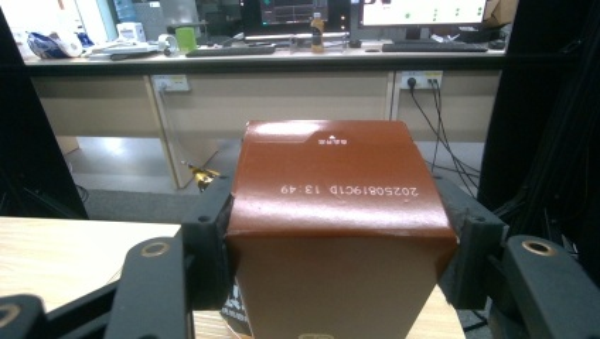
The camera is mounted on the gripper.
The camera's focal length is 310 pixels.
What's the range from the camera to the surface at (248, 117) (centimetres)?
153.2 centimetres.

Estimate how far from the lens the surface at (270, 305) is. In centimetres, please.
8.9 centimetres.

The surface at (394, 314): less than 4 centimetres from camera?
No.

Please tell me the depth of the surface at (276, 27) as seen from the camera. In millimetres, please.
1639 millimetres.

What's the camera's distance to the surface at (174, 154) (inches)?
65.6 inches.

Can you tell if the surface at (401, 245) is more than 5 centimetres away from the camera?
Yes.

